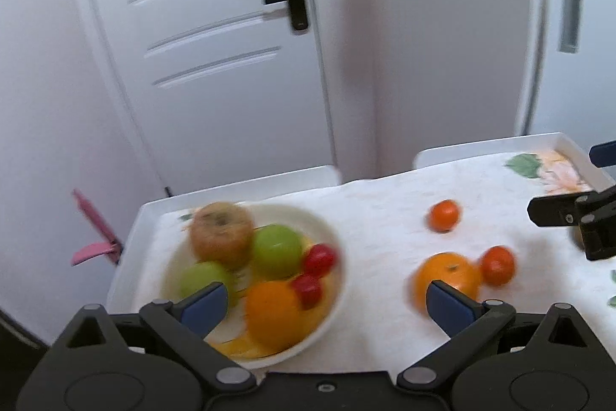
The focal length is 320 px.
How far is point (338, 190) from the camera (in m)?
0.41
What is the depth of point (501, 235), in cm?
32.5
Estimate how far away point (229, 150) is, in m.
1.23
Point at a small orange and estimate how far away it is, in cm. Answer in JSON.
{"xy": [274, 322], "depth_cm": 22.7}
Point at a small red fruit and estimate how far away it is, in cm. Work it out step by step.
Position in the image: (308, 286)
Endpoints: (300, 274), (316, 304)
Size in the image = sqrt((316 - 300)^2 + (304 - 274)^2) = 34 px
Real size ≈ 3.1 cm
Distance = focal length * real size / size in the image = 320 * 3.1 / 34 = 29.2 cm
